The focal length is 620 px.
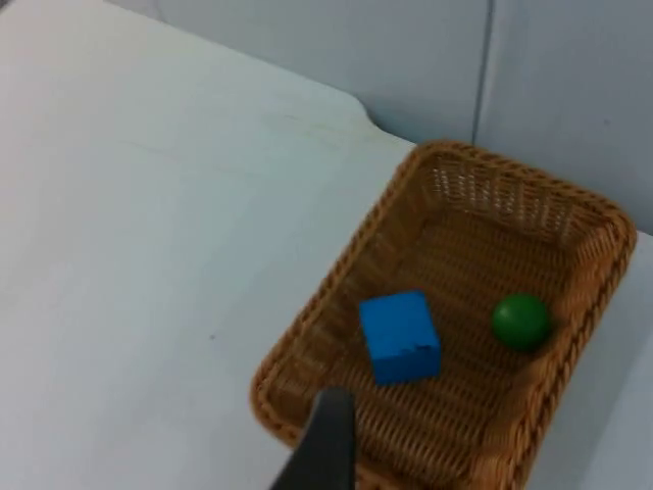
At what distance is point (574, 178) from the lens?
0.592 meters

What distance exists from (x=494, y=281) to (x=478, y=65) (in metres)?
0.189

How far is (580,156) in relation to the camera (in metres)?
0.567

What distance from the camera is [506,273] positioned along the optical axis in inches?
21.14

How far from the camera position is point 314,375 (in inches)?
19.45

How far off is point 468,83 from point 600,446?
0.327m

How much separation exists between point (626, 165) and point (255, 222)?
339mm

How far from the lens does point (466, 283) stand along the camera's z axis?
53.5cm

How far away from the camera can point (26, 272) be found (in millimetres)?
605

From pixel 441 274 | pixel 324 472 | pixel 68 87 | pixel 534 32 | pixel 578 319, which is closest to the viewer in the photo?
pixel 324 472

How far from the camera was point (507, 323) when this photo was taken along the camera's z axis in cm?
47.9

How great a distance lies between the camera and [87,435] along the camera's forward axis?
0.515 m

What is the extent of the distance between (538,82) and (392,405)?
0.968ft

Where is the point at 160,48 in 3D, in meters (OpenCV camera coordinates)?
(-0.196, -0.256, 0.747)

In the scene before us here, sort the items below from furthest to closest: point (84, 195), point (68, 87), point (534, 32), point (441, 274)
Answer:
point (68, 87) → point (84, 195) → point (441, 274) → point (534, 32)

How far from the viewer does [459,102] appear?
0.596 meters

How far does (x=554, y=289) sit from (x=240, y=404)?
10.99 inches

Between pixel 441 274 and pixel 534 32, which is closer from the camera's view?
pixel 534 32

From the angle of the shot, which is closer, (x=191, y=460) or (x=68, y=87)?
(x=191, y=460)

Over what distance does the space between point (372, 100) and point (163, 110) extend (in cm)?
23.2

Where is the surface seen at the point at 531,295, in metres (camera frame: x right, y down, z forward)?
(0.159, 0.025, 0.484)

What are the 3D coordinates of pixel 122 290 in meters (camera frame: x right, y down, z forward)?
(-0.189, 0.026, 0.583)

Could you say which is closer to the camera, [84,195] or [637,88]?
[637,88]
